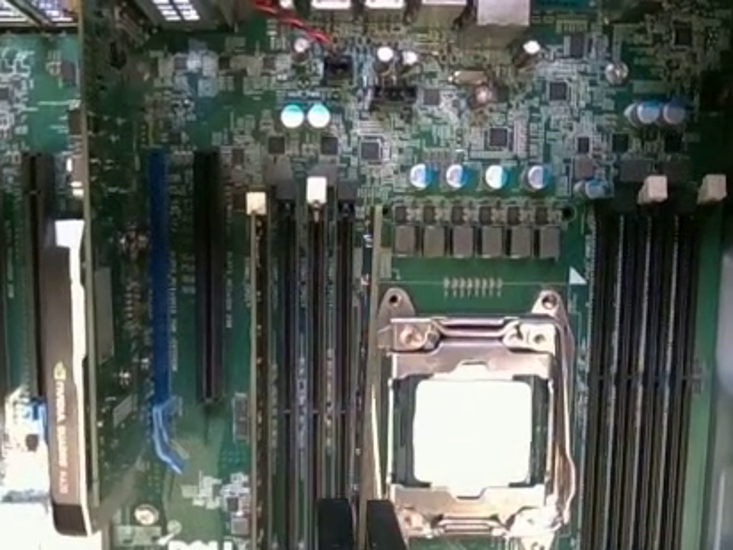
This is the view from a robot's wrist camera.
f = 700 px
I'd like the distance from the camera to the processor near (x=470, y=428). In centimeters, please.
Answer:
about 26 centimeters
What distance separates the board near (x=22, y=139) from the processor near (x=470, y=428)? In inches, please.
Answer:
about 8 inches
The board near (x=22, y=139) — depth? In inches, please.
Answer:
about 10 inches
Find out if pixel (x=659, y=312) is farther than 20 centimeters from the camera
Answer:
yes
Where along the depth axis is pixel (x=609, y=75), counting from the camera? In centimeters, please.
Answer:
about 26 centimeters
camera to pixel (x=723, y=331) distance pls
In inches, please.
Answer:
about 11 inches
